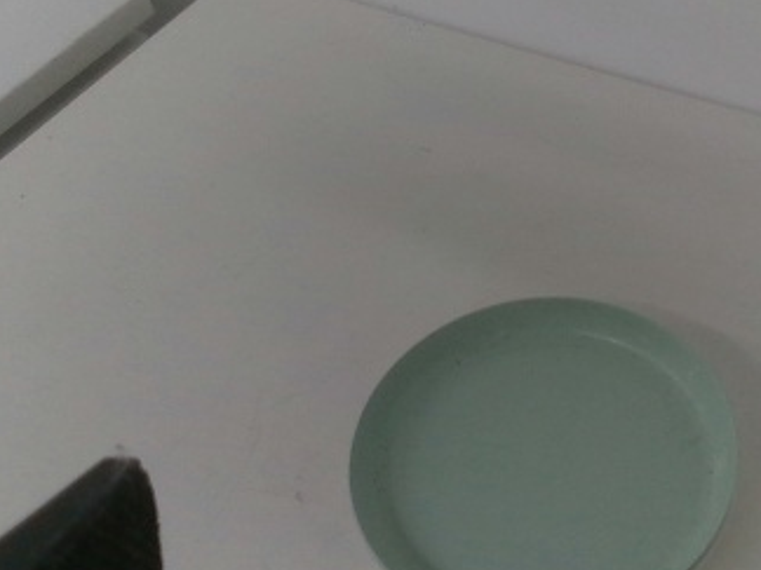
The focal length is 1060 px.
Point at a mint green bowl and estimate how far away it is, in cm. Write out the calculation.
Location: (548, 449)
Edge pixels: (351, 465), (733, 465)
Apparent size = 733 - 351 = 382 px
Physical size ≈ 18.3 cm
Distance from the camera = focal length × physical size / apparent size = 1060 × 18.3 / 382 = 50.8 cm
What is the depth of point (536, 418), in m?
0.54
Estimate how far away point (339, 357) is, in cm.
59.2
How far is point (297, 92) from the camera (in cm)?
76.8
